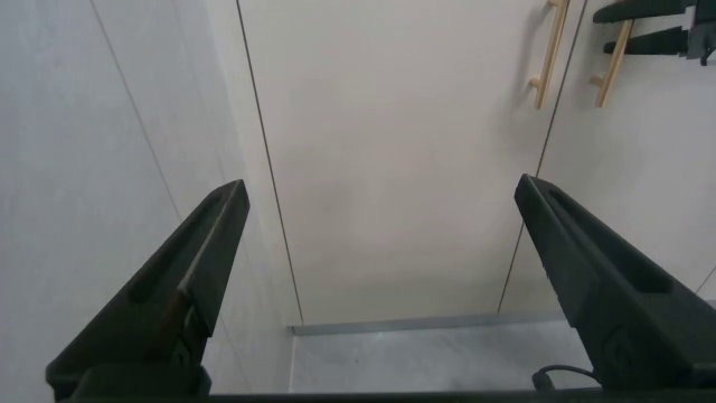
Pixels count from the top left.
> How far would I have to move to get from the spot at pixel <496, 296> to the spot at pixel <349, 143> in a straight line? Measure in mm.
Looks like 460 mm.
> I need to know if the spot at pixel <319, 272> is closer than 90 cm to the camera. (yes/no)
Yes.
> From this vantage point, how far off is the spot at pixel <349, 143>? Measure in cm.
Close to 47.1 cm.
